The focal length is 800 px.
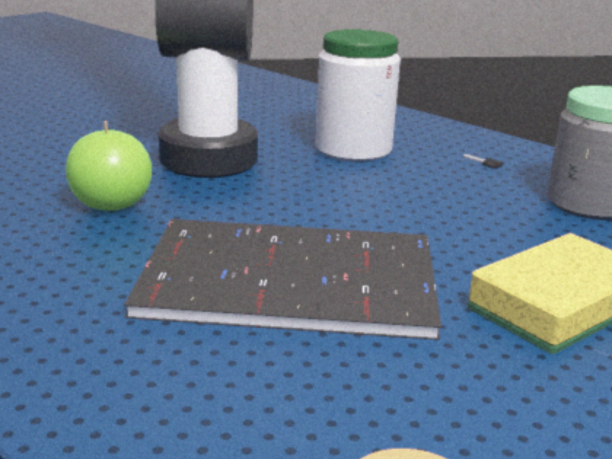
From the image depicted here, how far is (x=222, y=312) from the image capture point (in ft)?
1.687

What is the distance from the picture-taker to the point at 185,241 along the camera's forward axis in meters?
0.607

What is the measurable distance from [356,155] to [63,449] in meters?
0.476

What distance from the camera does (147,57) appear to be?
3.947ft

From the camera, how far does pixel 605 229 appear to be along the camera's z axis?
68.2cm

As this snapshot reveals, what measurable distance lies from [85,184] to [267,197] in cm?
16.2

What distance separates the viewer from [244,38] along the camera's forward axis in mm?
713

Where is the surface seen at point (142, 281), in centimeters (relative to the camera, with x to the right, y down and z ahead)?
(-11.3, 3.6, 54.6)

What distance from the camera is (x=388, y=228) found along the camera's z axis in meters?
0.668

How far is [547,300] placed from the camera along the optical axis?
1.650ft

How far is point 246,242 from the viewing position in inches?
23.97

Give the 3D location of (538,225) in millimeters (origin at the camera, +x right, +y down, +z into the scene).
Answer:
(199, -4, 686)

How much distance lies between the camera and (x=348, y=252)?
1.966 ft

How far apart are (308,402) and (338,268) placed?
0.148m

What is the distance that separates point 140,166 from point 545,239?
1.113ft

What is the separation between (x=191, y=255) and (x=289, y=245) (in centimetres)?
7.5

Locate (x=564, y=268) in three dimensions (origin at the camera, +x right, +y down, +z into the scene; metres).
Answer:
(0.177, 0.027, 0.545)
